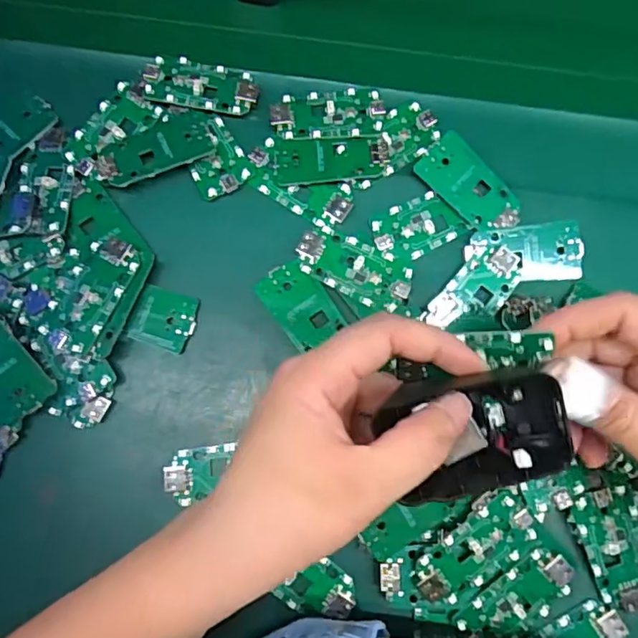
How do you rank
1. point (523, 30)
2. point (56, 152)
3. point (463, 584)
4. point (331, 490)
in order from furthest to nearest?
point (523, 30) > point (56, 152) > point (463, 584) > point (331, 490)

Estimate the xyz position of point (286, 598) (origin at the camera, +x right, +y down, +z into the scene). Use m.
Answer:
(-0.017, 0.142, 0.280)

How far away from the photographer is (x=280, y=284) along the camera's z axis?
302 millimetres

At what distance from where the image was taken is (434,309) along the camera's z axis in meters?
0.293

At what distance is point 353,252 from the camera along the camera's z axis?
0.302 m

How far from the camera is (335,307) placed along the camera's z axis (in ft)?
0.978

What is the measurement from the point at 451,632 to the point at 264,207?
0.804 ft

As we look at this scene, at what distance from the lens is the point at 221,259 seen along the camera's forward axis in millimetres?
307

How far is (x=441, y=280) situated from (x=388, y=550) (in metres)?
0.145

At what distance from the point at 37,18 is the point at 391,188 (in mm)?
232

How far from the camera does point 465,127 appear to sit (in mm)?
320

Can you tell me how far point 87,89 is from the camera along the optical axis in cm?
31.5

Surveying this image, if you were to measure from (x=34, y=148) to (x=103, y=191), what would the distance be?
4.6 cm

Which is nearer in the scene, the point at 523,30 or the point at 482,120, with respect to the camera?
the point at 482,120

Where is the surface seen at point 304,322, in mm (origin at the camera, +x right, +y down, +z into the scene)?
(-8, 2, 299)

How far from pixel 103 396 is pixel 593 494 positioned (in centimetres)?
25.8

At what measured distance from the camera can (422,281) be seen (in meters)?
0.306

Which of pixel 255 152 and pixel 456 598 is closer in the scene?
pixel 456 598

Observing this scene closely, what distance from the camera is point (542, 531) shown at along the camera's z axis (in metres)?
0.279

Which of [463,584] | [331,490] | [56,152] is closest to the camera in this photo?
[331,490]

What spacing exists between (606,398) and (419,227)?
0.141m

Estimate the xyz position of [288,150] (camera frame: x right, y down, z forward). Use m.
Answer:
(-0.017, -0.095, 0.310)
